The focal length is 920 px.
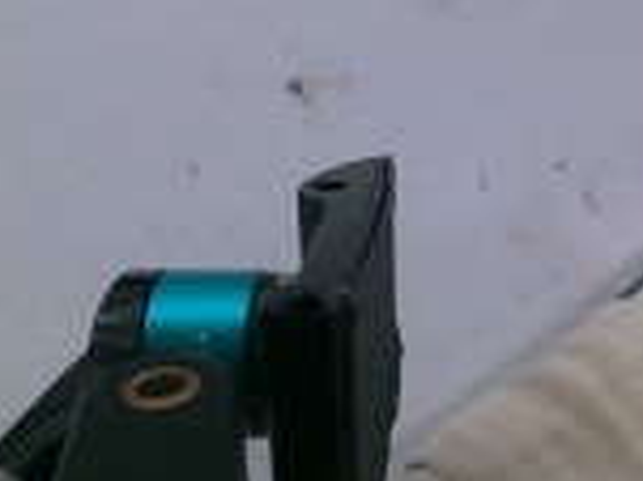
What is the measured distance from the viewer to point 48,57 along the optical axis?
173 millimetres

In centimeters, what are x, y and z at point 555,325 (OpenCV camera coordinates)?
(4.0, 1.4, 15.3)

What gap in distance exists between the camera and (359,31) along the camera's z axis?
0.617 ft

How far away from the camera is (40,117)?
0.166 metres

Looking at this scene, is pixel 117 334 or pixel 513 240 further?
pixel 513 240

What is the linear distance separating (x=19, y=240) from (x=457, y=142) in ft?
0.257

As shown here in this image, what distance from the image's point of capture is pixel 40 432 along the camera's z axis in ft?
0.245

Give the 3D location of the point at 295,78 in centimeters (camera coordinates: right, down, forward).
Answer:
(-0.4, -3.1, 17.8)

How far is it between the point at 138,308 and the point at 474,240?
0.296ft

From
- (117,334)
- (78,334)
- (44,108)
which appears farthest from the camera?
(44,108)

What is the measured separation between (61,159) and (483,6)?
0.310 feet

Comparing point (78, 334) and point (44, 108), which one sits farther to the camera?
point (44, 108)

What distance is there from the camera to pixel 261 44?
18.2cm

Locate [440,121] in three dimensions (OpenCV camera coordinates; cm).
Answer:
(2.3, -2.3, 17.7)

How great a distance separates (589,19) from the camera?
200mm

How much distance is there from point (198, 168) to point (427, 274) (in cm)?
4.4

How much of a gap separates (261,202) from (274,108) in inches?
0.86

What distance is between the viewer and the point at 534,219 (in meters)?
0.166

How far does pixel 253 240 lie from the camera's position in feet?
0.513

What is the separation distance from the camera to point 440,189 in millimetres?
167

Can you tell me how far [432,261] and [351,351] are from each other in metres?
0.085

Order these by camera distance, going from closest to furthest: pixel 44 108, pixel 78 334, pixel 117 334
pixel 117 334
pixel 78 334
pixel 44 108
